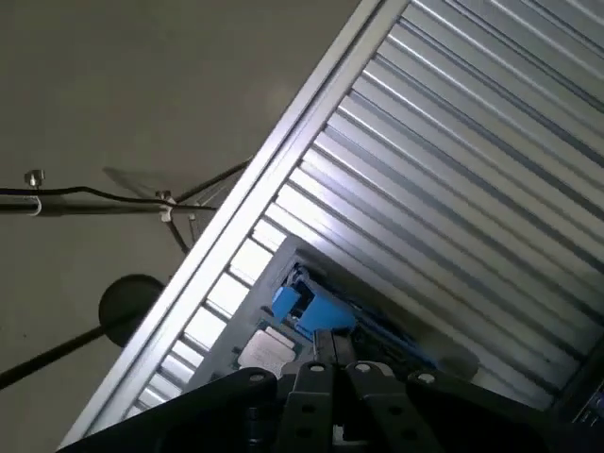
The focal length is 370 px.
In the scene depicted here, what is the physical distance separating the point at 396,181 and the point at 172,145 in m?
0.997

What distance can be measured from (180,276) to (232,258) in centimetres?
5.2

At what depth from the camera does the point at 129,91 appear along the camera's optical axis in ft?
3.835

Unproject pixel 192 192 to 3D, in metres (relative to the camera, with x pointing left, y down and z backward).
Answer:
(0.352, -0.112, -1.161)

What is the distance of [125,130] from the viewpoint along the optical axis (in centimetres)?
117.2

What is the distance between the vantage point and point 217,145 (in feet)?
3.845

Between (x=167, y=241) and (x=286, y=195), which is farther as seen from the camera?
(x=167, y=241)

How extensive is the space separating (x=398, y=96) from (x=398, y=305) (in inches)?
7.61

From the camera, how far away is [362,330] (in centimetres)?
18.2

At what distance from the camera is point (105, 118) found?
46.11 inches

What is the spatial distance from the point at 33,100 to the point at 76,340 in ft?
2.577

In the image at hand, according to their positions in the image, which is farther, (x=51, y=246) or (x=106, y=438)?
(x=51, y=246)

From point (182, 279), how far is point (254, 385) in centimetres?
26.9

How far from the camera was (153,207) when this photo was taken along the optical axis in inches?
46.68

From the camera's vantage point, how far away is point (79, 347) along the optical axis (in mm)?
1208

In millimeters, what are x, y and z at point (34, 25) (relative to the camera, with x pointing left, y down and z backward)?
(854, -642, -1162)

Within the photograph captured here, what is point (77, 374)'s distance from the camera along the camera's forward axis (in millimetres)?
1220

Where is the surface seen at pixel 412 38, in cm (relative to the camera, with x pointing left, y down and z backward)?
(-10.1, -17.6, -33.9)

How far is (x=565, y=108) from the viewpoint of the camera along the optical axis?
1.102ft

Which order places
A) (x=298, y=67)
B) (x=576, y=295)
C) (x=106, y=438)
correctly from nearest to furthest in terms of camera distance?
(x=106, y=438)
(x=576, y=295)
(x=298, y=67)

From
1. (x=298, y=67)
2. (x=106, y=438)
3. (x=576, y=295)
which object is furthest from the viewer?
(x=298, y=67)

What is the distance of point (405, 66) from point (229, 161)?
898 mm
